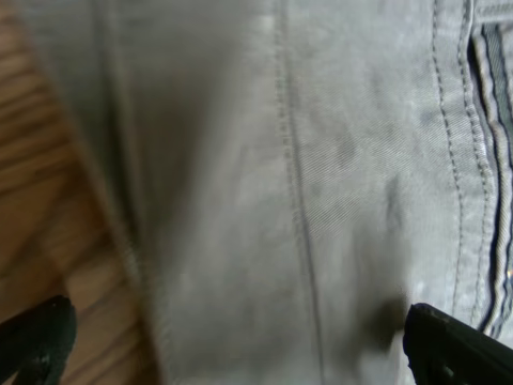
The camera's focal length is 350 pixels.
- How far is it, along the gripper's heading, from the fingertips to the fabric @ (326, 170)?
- 25 millimetres
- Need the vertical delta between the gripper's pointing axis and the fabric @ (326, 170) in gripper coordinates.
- up by 33 millimetres
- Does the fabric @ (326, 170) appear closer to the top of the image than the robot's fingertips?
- yes
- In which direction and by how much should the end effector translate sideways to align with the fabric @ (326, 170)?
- right by 26 millimetres
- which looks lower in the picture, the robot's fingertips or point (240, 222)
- the robot's fingertips
